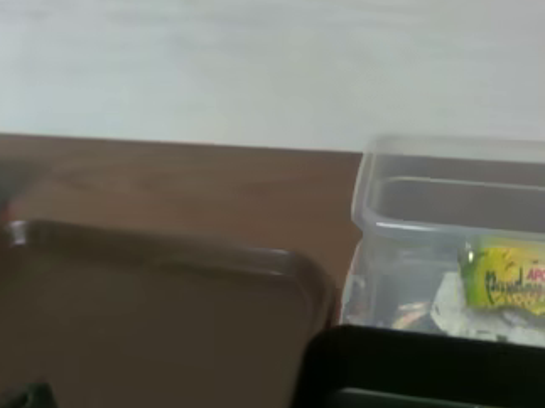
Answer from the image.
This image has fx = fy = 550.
The depth gap between the point at (x=380, y=385) and the farther point at (x=179, y=90) is 12.5 inches.
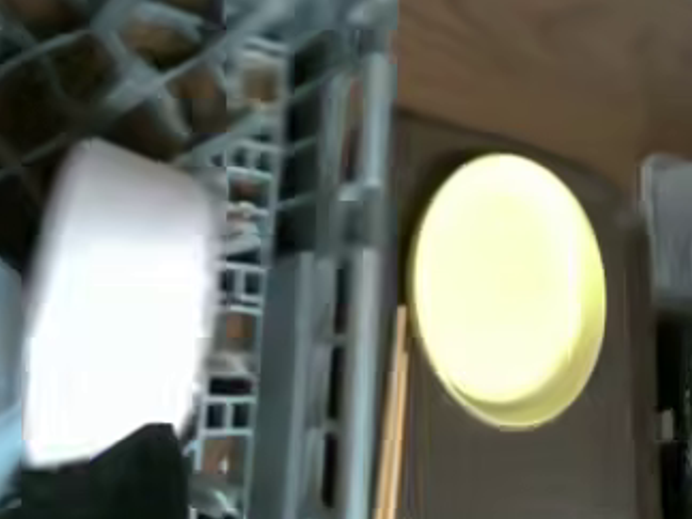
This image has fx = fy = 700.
The depth gap between the point at (x=139, y=329) and the farther point at (x=406, y=364) is 7.6 inches.
